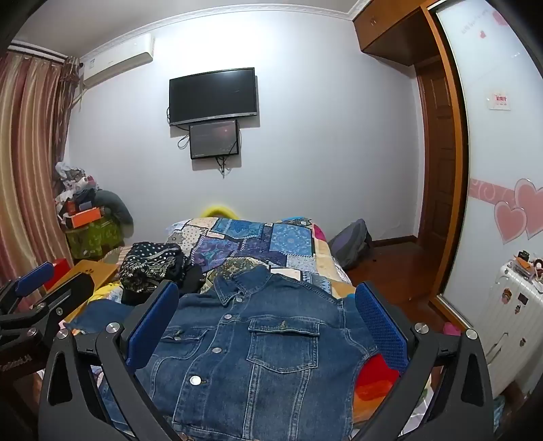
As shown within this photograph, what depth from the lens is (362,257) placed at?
172.7 centimetres

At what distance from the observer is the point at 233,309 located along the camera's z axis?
1.549 ft

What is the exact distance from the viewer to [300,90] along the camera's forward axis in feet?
4.90

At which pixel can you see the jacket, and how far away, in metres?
(258, 356), 0.284 metres

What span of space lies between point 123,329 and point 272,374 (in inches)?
9.86

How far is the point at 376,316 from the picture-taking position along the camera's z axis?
82 mm

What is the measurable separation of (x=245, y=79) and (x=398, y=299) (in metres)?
2.02

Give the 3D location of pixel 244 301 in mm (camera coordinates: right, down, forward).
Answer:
(-51, 196, 512)

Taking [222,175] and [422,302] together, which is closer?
[422,302]

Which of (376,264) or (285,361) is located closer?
(285,361)

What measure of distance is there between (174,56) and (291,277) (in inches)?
79.45

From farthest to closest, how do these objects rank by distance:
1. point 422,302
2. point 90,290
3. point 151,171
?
point 151,171
point 422,302
point 90,290

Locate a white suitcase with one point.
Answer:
(509,312)

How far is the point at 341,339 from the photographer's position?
0.33m

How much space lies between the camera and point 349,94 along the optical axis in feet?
4.98

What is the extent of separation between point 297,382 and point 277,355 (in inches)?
2.66

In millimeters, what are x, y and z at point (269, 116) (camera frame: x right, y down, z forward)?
(40, -888, 1550)

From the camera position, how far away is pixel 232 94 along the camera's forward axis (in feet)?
4.65

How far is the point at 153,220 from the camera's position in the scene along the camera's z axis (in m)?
1.72
